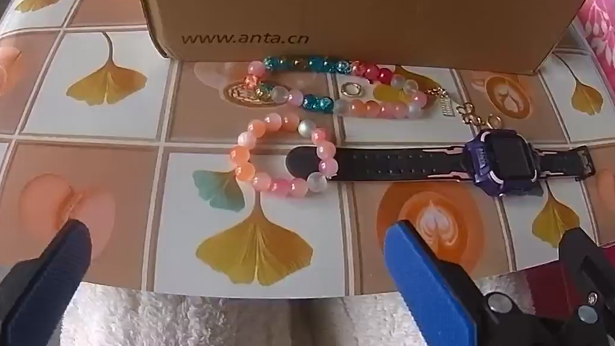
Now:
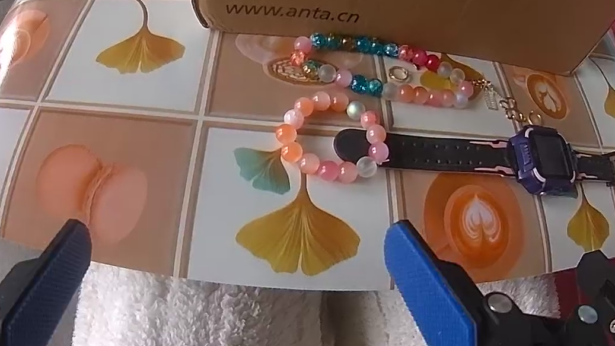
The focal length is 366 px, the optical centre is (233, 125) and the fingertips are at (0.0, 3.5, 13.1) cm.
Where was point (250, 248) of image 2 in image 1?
[209, 262]
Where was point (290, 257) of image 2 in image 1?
[246, 269]
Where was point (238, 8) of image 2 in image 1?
[193, 38]
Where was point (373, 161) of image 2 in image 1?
[323, 176]
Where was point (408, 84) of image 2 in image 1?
[359, 99]
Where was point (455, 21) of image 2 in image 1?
[407, 33]
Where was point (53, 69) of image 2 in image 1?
[28, 103]
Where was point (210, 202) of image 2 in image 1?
[172, 221]
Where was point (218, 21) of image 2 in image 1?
[176, 51]
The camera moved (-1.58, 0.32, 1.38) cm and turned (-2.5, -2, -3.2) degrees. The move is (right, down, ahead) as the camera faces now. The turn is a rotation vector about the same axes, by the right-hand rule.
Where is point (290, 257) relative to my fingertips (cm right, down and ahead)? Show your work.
Same point in image 1: (246, 269)
Lens distortion: too large to triangulate
Estimated depth ~ 14.5 cm
Right of the camera ~ 2.4 cm
Down from the camera ~ 5.5 cm
From the fingertips = (right, down, depth) - fingertips = (2.4, 5.5, 14.5) - (0.0, 3.5, 13.1) = (2.4, 2.0, 1.4) cm
Between the fingers? no
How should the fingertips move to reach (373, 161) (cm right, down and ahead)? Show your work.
Same point in image 1: (323, 176)
Lens distortion: too large to triangulate
Estimated depth ~ 16.1 cm
Right of the camera ~ 6.5 cm
Down from the camera ~ 1.7 cm
From the fingertips = (right, down, depth) - fingertips = (6.5, 1.7, 16.1) - (0.0, 3.5, 13.1) = (6.5, -1.8, 3.0) cm
Between the fingers? no
